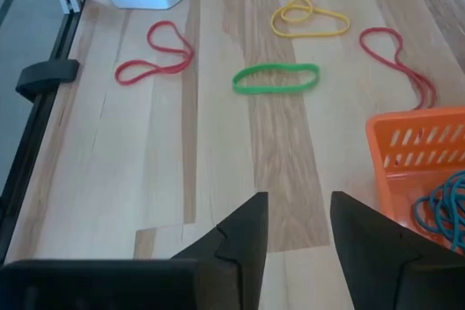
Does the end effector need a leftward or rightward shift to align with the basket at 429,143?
right
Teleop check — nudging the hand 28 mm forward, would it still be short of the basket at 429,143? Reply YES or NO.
YES
